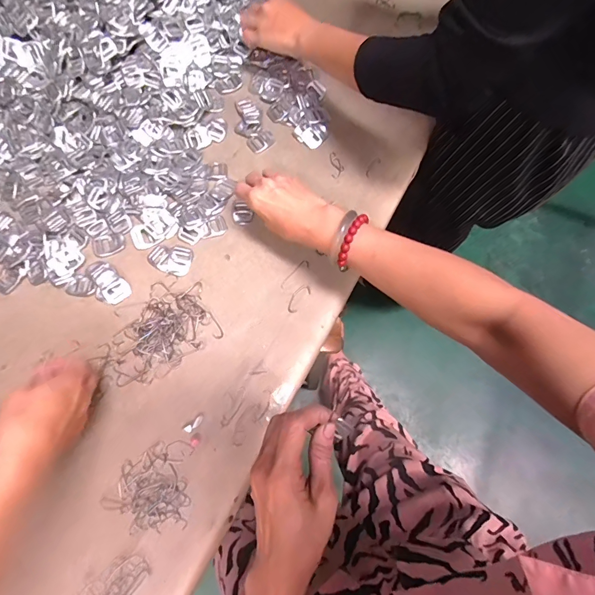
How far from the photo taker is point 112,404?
430mm

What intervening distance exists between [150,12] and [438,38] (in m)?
0.445

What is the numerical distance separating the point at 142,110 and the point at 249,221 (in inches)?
8.92

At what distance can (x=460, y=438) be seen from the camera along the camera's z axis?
45.84 inches

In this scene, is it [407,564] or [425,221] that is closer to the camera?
[407,564]

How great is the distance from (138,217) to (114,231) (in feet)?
0.117

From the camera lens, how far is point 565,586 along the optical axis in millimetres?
226

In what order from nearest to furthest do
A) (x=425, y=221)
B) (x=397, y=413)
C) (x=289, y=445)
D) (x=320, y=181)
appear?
(x=289, y=445), (x=320, y=181), (x=425, y=221), (x=397, y=413)

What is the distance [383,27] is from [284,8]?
23.4 cm

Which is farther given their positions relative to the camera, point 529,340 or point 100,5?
point 100,5

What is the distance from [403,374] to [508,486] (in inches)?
16.96

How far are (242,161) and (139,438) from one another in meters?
0.386

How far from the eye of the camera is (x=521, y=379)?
299mm

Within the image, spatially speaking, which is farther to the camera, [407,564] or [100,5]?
[100,5]

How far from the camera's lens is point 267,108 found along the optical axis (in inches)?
22.53

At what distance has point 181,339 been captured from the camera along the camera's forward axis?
45.3 centimetres

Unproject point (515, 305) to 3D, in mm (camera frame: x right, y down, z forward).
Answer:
(175, 7, 304)

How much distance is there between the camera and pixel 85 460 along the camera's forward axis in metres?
0.409

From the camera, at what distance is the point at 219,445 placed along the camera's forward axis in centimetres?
41.9

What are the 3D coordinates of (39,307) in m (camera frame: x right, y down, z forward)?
(-0.318, 0.012, 0.465)

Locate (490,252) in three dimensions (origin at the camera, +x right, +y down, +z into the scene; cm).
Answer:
(78.0, -18.3, 152.9)

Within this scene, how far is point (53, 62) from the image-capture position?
527 mm

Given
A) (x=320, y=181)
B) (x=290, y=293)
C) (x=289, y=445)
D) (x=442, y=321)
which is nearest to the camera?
(x=289, y=445)
